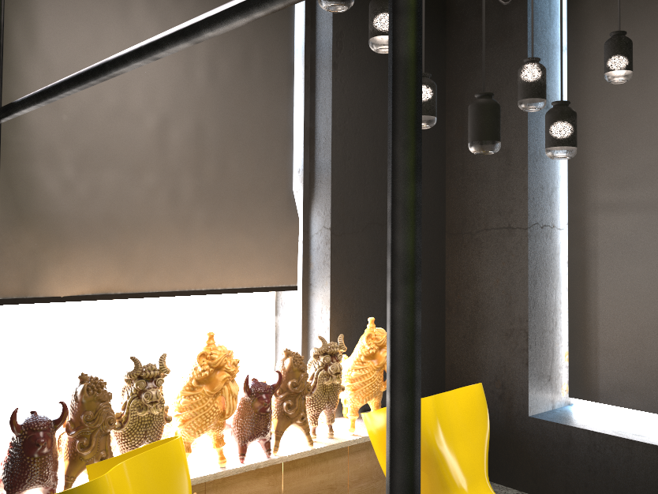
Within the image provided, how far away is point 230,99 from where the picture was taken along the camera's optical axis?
4.09 meters

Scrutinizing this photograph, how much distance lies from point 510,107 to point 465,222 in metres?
0.85

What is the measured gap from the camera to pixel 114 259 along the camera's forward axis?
3.63 meters

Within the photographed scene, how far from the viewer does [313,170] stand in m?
4.45

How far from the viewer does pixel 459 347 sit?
4.97 metres

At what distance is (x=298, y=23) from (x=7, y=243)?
2297mm

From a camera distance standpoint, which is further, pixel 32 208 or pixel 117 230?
pixel 117 230

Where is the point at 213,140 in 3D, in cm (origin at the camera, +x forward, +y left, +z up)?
(402, 67, 62)

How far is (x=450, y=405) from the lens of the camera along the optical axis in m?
3.51

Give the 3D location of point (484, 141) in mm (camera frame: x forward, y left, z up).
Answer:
(23317, -5228, 3537)

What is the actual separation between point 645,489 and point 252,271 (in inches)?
100

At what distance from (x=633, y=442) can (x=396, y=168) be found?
170 inches

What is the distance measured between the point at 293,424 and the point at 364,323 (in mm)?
1060

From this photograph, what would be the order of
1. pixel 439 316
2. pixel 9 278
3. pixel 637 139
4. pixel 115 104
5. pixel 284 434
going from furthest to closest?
pixel 439 316 → pixel 637 139 → pixel 284 434 → pixel 115 104 → pixel 9 278

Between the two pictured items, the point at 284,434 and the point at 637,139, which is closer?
the point at 284,434

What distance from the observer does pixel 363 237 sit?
4517 mm

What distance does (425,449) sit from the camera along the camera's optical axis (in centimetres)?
325

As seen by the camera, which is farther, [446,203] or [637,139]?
[446,203]

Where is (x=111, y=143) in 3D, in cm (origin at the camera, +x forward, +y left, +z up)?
(361, 113, 54)

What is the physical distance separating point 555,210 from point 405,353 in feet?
15.7

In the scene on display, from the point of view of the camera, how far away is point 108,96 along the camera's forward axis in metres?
3.59

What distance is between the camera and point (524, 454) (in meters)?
4.58

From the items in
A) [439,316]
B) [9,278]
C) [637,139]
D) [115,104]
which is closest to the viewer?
[9,278]
